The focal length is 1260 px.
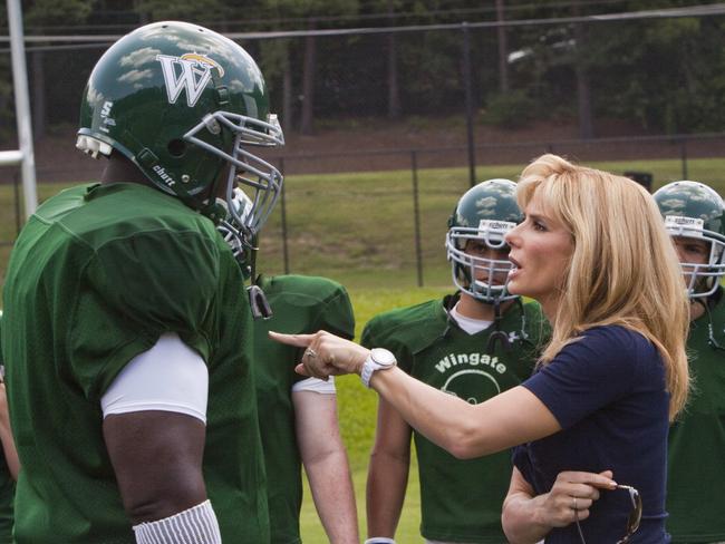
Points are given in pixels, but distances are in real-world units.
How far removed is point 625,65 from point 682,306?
54.6 ft

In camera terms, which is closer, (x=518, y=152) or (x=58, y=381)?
(x=58, y=381)

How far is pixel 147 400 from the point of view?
2.04 metres

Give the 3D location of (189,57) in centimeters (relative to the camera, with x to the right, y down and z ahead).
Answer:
(-33, -40, 236)

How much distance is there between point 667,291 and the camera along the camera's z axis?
2684mm

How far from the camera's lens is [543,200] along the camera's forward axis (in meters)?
2.79

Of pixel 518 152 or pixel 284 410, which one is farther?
pixel 518 152

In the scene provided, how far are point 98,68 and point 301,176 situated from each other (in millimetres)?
19026

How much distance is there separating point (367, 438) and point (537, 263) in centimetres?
666

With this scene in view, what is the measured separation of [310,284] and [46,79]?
13819 mm

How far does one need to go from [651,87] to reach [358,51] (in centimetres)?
504

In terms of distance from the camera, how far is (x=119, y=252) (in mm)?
2055

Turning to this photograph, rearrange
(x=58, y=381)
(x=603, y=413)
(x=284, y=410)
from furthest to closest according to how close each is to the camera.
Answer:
(x=284, y=410) → (x=603, y=413) → (x=58, y=381)

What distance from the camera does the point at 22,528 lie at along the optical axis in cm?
227

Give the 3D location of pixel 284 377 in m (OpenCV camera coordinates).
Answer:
(-0.22, 0.30, 3.61)

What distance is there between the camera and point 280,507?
3600 millimetres

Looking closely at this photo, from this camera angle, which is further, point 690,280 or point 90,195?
point 690,280

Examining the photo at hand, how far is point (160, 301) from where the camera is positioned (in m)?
2.03

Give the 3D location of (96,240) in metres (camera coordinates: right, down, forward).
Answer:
(-0.44, -0.05, 2.08)

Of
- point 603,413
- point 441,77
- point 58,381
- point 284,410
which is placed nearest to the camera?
point 58,381

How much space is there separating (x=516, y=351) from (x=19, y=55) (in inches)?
124

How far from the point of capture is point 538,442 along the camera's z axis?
2.71m

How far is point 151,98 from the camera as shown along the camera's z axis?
7.70 feet
